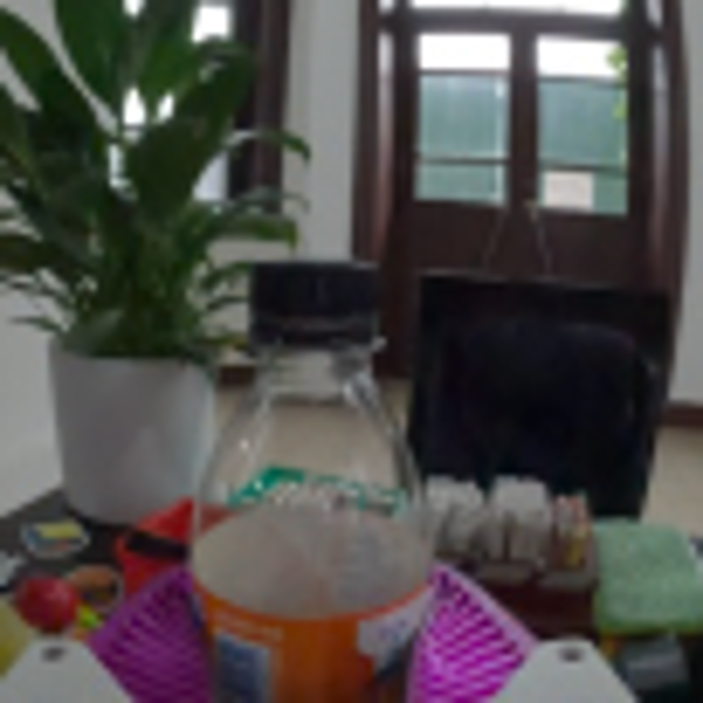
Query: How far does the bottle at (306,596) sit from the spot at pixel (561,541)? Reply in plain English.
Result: Just about 0.35 m.
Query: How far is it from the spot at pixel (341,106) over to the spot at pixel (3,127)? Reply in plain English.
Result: I'd say 3.17 m.
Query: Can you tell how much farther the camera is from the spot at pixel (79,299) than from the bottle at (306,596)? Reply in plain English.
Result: It's 0.41 m deeper.
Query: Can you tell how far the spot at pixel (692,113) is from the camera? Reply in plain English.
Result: 2.67 m, roughly.
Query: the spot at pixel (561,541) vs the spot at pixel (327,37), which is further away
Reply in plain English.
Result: Farther: the spot at pixel (327,37)
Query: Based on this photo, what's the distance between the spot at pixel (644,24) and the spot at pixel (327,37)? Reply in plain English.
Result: ~1.98 m
